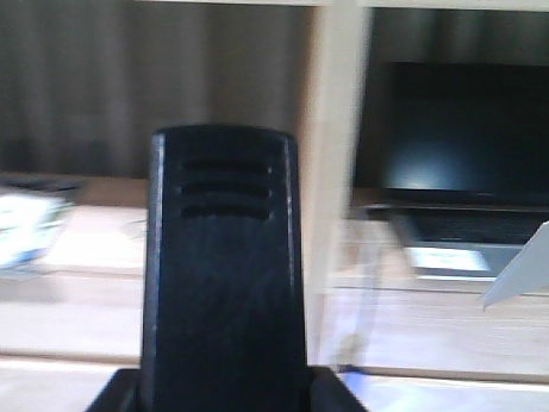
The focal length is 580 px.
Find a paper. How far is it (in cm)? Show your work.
Pixel: (449, 258)
Endpoints: (409, 256), (485, 261)
Span in the image = √((485 - 409)² + (261 - 256)²) = 76 px
Actual span ≈ 9.4 cm
Distance from the camera = focal length · actual span / span in the image = 580 · 9.4 / 76 = 71.7 cm
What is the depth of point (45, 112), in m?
1.01
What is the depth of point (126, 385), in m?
0.11
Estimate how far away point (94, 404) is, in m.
0.10
